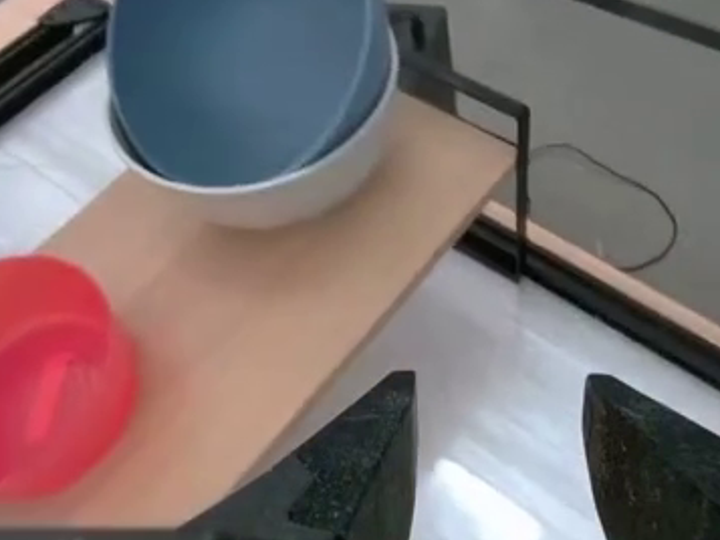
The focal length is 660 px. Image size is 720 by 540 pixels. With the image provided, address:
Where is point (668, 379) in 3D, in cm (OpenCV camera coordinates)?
(21.7, 7.7, 43.3)

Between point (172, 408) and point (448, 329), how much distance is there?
0.225 meters

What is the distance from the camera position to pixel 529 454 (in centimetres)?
43.0

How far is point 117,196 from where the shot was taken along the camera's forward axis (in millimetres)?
421

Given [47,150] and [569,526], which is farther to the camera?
[47,150]

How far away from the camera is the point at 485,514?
1.362 feet

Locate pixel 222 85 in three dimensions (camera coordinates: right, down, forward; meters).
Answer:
(-0.070, -0.097, 0.356)

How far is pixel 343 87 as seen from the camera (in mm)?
325

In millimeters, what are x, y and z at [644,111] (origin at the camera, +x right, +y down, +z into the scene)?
(750, -418, 1647)

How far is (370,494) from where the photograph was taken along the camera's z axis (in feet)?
0.223

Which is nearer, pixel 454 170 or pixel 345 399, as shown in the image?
pixel 454 170

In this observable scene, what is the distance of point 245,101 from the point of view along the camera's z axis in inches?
13.86

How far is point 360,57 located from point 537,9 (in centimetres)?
188.8

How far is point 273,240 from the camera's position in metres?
0.381

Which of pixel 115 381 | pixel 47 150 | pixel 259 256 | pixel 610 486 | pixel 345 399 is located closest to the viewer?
pixel 610 486

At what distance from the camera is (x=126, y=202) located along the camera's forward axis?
1.368ft

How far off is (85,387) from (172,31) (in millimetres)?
192

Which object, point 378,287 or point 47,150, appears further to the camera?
point 47,150

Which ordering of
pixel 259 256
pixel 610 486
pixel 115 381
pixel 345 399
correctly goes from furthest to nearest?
1. pixel 345 399
2. pixel 259 256
3. pixel 115 381
4. pixel 610 486

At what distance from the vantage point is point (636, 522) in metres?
0.078

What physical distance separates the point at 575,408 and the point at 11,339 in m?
0.346

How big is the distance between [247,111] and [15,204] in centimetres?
38.8

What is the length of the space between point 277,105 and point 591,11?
73.36 inches
